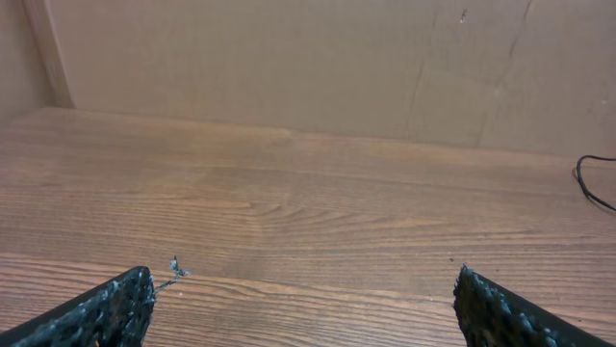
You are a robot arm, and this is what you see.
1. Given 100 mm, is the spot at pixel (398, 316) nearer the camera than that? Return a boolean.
False
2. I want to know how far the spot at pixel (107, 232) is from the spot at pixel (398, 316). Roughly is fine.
~313 mm
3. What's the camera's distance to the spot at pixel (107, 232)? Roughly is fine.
The spot at pixel (107, 232) sits about 339 mm away.
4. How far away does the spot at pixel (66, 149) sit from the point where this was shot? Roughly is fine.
Depth: 487 mm.
